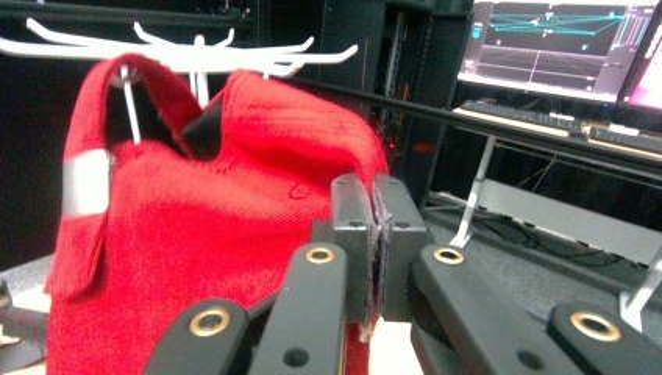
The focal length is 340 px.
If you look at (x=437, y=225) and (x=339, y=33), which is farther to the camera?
(x=437, y=225)

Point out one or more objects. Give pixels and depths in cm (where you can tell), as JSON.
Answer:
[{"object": "white prong", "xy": [128, 102]}, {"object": "red cap", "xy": [211, 235], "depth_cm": 12.9}]

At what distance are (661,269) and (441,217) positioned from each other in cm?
99.1

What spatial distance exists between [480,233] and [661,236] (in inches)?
30.19

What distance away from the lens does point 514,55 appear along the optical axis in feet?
4.593

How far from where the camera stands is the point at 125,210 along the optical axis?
13.9cm

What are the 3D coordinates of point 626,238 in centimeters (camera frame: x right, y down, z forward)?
(124.5, 21.5, 141.5)

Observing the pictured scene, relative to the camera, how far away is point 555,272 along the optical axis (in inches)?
67.18

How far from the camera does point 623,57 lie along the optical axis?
1.224 meters

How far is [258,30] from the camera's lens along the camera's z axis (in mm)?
1425

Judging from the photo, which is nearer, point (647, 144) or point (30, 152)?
point (30, 152)

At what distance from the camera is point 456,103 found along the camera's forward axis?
1598 millimetres

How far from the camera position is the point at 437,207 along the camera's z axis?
2.117 metres

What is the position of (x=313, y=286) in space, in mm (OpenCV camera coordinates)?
(-3, 18, 63)

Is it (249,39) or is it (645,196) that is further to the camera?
(645,196)

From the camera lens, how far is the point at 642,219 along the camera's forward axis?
1676mm

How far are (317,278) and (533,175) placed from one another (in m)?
2.060

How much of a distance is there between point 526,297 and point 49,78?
1936 mm
